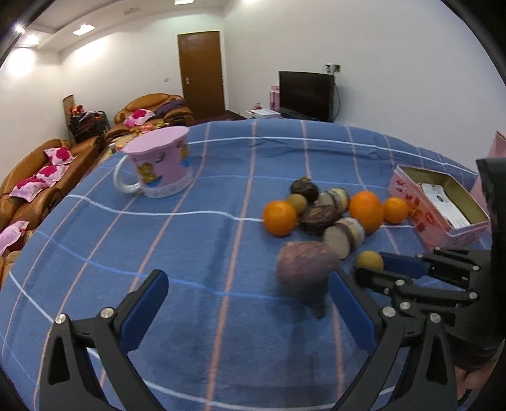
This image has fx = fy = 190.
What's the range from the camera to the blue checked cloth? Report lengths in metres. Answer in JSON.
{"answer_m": 0.118}
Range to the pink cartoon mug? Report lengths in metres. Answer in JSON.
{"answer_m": 0.222}
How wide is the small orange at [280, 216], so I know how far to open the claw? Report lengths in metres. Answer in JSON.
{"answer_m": 0.035}
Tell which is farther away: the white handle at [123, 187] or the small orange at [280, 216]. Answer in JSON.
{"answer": "white handle"}
